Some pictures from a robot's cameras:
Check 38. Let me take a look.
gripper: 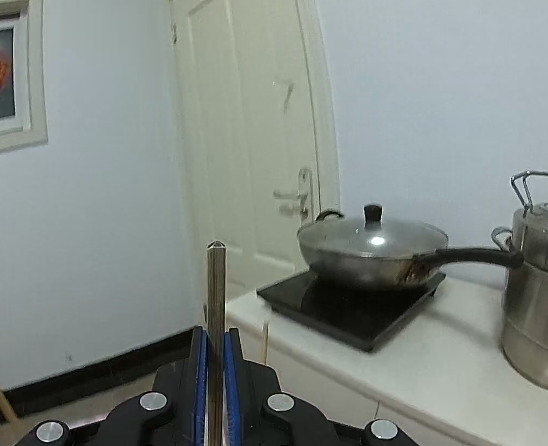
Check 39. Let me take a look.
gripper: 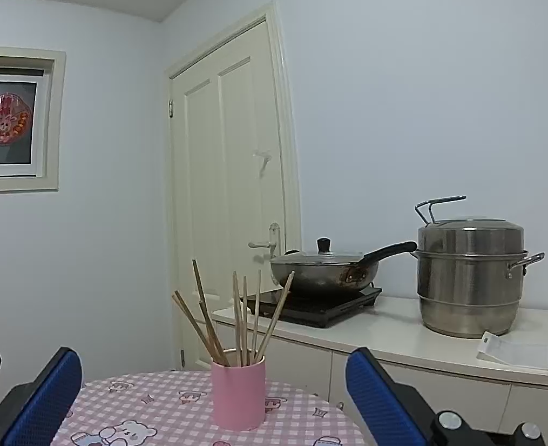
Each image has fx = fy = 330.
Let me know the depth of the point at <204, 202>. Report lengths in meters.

1.71 m

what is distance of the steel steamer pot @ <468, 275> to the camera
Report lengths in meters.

0.59 m

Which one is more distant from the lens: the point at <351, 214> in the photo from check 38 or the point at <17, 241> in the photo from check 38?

the point at <17, 241> in the photo from check 38

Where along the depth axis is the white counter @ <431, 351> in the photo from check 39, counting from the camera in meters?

0.54 m

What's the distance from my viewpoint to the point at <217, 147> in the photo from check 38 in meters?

1.42 m

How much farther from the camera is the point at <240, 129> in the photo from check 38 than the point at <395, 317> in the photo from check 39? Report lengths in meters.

0.48 m

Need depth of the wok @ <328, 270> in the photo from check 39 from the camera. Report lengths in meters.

0.81 m

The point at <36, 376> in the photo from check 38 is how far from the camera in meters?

1.25 m

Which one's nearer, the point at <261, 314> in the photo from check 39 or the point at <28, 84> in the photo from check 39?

the point at <261, 314> in the photo from check 39

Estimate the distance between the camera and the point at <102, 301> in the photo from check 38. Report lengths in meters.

1.48 m

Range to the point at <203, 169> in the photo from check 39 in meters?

1.71 m

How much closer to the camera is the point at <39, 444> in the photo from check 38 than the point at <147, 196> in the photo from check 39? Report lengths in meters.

1.83 m

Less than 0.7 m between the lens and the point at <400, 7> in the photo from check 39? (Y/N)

N

